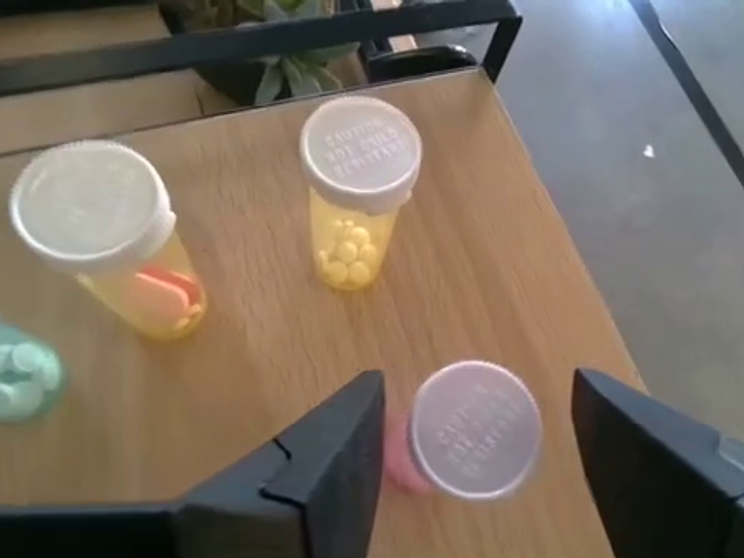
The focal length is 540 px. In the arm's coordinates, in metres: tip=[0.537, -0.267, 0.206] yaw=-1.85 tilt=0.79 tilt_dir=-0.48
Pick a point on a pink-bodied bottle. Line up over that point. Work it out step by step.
Pink-bodied bottle: pixel (466, 434)
Going straight down, the gripper lands at: (488, 389)
Gap right in the image ~ -0.005 m
Gap up in the image ~ -0.010 m
Image right, in the arm's axes = (cos(yaw), sin(yaw)) = (cos(-1.85), sin(-1.85)) = (-0.276, -0.961)
Image up, in the arm's axes = (-sin(yaw), cos(yaw)) = (0.961, -0.276)
Move = gap right * image right + gap up * image up = -0.005 * (-0.276, -0.961) + (-0.010) * (0.961, -0.276) = (-0.008, 0.008) m
Target = tip + move = (0.537, -0.267) + (-0.008, 0.008) = (0.529, -0.259) m
Distance to move = sqrt((-0.008)**2 + 0.008**2) = 0.011 m
Lined up before moving (within 0.02 m)? 0.011 < 0.02, so yes
